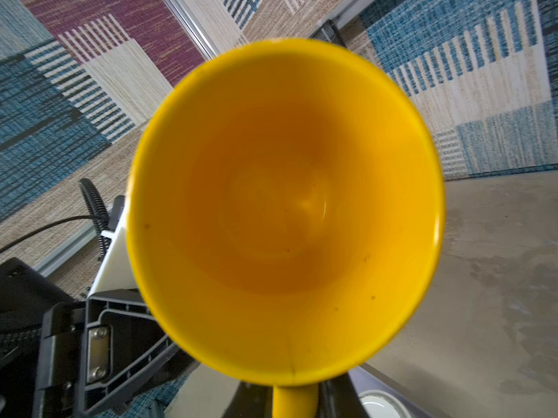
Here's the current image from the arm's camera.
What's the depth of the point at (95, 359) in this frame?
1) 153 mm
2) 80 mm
1
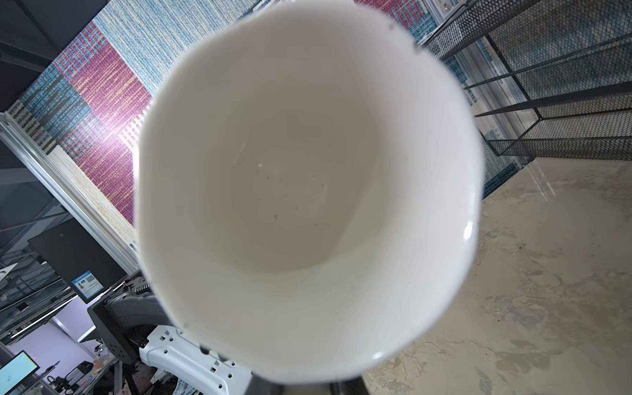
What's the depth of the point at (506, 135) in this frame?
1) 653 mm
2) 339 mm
1
